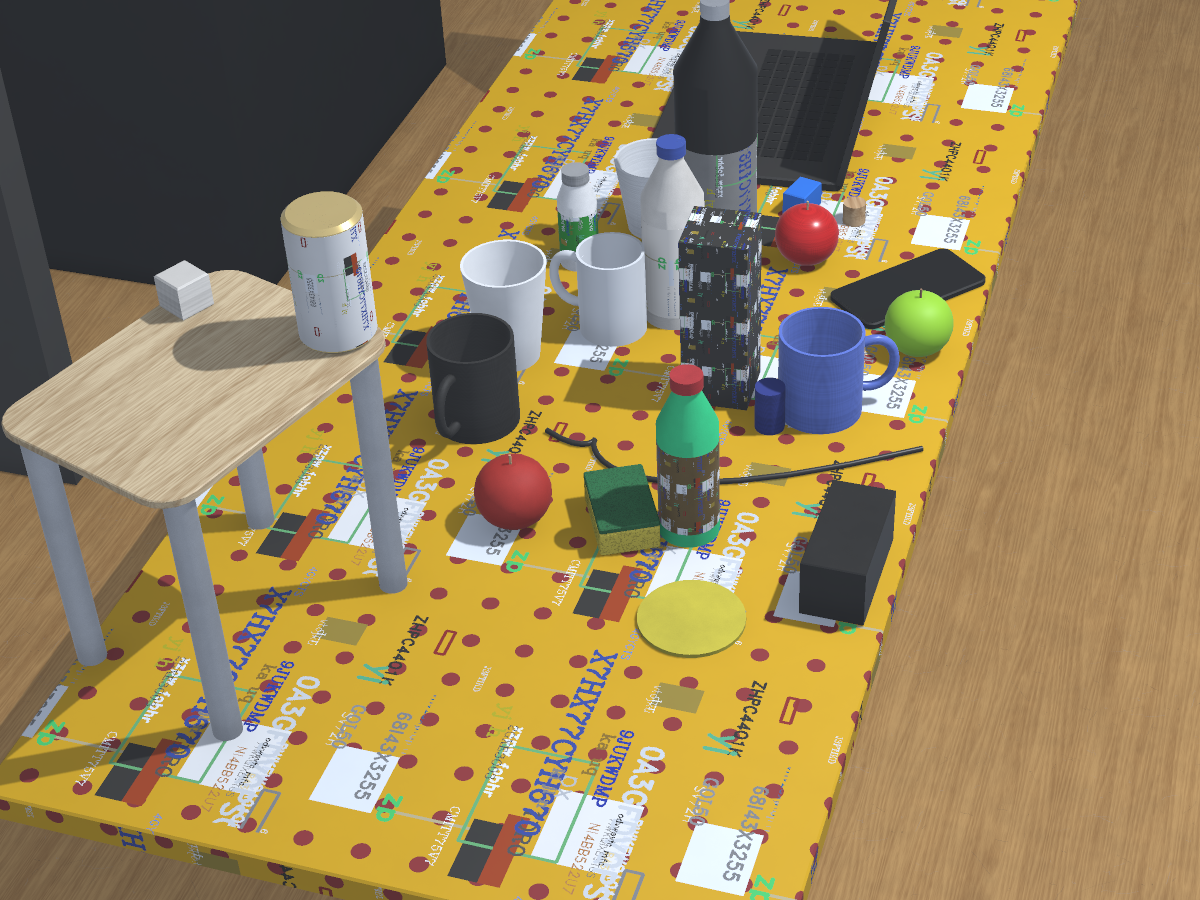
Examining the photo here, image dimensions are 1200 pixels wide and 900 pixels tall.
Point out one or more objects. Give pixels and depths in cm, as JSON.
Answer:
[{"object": "block", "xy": [847, 552], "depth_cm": 183.9}, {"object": "box", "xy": [722, 302], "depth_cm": 203.0}]

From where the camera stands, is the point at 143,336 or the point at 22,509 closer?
the point at 143,336

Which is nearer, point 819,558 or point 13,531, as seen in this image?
point 819,558

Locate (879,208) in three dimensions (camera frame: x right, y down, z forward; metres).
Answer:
(0.319, -0.276, 2.390)

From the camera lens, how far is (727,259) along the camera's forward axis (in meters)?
1.997

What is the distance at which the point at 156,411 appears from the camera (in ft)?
5.542

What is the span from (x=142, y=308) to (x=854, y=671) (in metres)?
2.089

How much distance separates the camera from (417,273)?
91.52 inches

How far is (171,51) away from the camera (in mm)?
3318

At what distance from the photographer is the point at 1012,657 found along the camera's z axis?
2.842 meters

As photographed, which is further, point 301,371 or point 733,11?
point 733,11

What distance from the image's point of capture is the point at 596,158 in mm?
2503

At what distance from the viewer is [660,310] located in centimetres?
220.8

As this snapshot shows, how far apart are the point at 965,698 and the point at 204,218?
1.538 meters

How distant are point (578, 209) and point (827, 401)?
39.2cm

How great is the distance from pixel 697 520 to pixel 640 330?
0.341 meters

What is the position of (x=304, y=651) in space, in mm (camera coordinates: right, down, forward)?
(-262, 179, 1858)

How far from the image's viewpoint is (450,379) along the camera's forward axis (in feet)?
6.635
